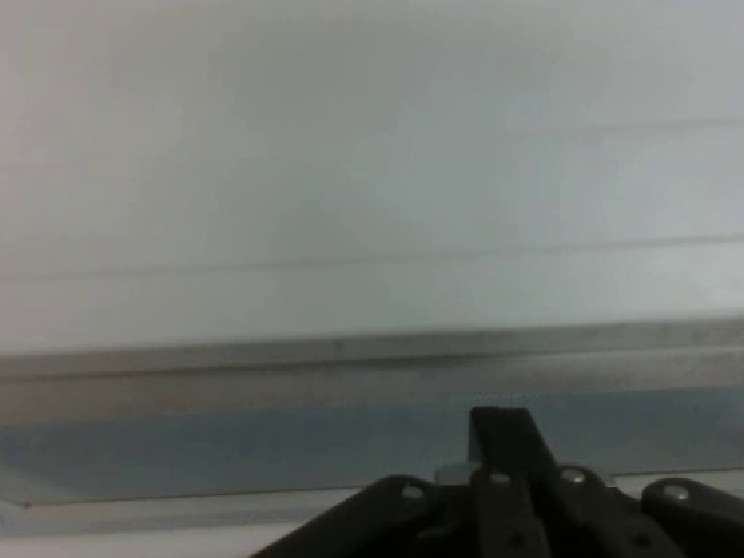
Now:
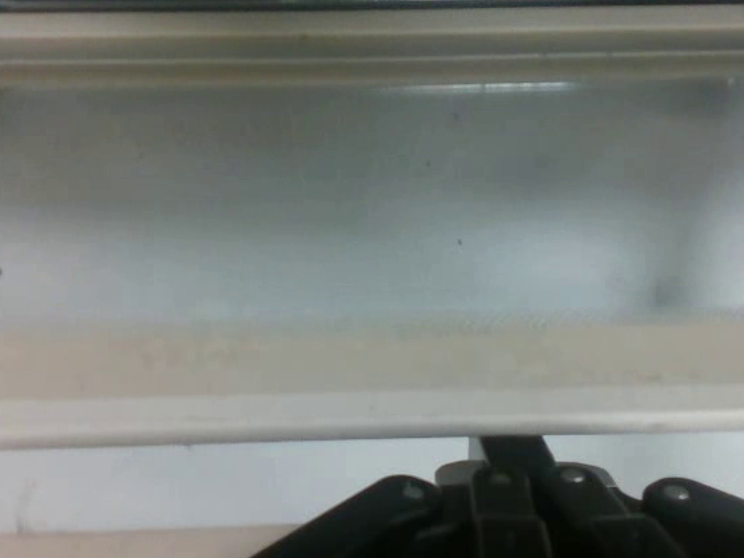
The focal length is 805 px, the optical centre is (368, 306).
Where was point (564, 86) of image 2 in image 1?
hidden
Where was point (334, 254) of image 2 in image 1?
out of view
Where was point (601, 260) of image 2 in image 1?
out of view
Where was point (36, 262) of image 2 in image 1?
out of view
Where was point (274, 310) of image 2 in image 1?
out of view
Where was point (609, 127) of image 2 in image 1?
hidden
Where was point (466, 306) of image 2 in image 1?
out of view
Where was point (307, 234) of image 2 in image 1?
out of view
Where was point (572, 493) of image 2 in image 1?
on the gripper
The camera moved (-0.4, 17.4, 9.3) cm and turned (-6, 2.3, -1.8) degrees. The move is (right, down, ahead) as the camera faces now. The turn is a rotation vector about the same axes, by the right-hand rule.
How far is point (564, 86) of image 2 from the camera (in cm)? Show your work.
Same point in image 1: hidden, so can't triangulate
Depth by eye ≈ 39.6 cm
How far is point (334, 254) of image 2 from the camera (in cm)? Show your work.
Same point in image 1: out of view, so can't triangulate
Depth by eye ≈ 37.2 cm
